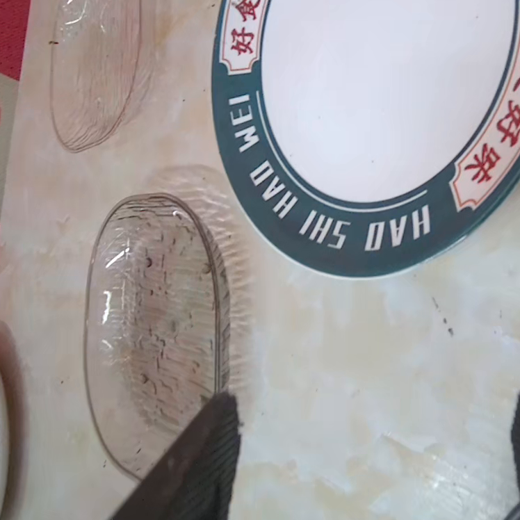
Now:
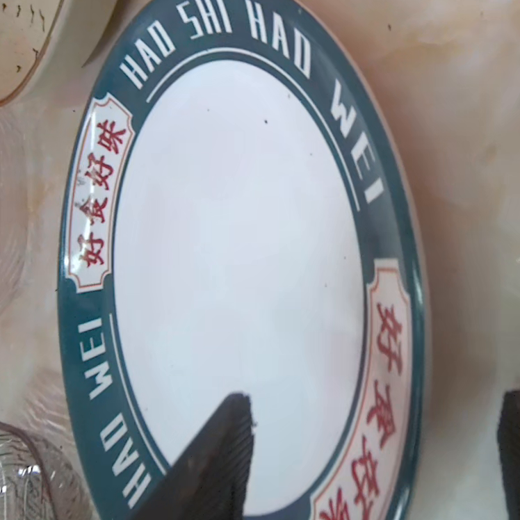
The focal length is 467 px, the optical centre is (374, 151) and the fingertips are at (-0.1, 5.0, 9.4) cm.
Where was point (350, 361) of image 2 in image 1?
[498, 58]
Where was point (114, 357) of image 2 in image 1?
[260, 122]
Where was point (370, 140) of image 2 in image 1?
out of view
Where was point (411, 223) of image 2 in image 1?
out of view
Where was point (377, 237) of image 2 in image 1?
out of view
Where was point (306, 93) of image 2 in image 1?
out of view
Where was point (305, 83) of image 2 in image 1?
out of view
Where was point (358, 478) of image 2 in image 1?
[504, 127]
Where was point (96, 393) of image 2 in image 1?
[244, 148]
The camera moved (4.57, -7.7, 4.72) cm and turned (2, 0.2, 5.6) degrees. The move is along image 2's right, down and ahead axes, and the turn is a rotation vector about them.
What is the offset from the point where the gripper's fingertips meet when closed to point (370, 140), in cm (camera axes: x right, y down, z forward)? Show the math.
Match in image 1: out of view, so can't triangulate
Estimated depth ≈ 10.3 cm
Right of the camera = (x - centre x) * depth / focal length = (370 - 374) * 10.3 / 467 = -0.1 cm
Down from the camera = (y - centre y) * depth / focal length = (140 - 151) * 10.3 / 467 = -0.2 cm
Offset = (right, down, depth) - fingertips = (-0.1, -0.2, 10.3) - (-0.1, 5.0, 9.4) = (0.0, -5.2, 0.9) cm
Would the fingertips close on that exact spot? no
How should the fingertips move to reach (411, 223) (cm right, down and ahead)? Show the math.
Match in image 1: out of view, so can't triangulate
Estimated depth ≈ 9.5 cm
Right of the camera = (x - centre x) * depth / focal length = (411 - 374) * 9.5 / 467 = 0.8 cm
Down from the camera = (y - centre y) * depth / focal length = (223 - 151) * 9.5 / 467 = 1.5 cm
Offset = (right, down, depth) - fingertips = (0.8, 1.5, 9.5) - (-0.1, 5.0, 9.4) = (0.9, -3.5, 0.1) cm
Would the fingertips close on that exact spot? no
